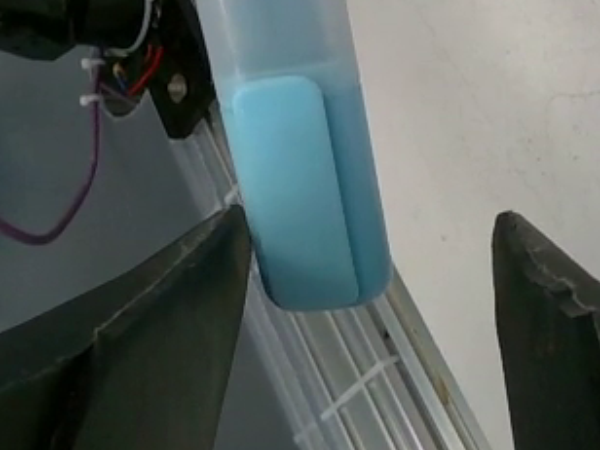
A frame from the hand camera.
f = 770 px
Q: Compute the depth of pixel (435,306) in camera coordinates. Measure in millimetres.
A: about 381 mm
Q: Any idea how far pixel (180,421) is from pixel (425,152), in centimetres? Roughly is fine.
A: about 29 cm
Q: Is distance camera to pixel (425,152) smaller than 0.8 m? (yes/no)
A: yes
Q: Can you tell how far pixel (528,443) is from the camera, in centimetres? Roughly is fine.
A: about 11 cm
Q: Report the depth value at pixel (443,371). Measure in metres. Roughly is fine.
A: about 0.38 m
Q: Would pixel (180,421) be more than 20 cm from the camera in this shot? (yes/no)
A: no
